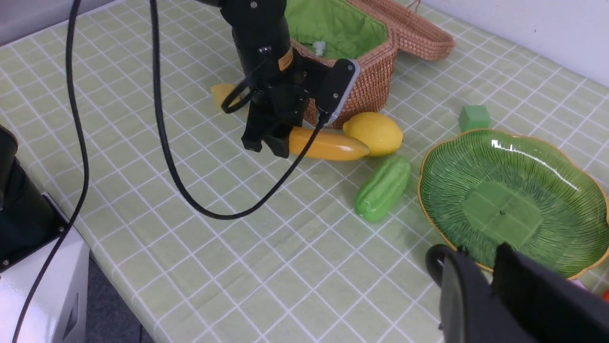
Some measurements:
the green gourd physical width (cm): 4.7
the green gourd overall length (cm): 10.5
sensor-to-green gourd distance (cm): 57.0
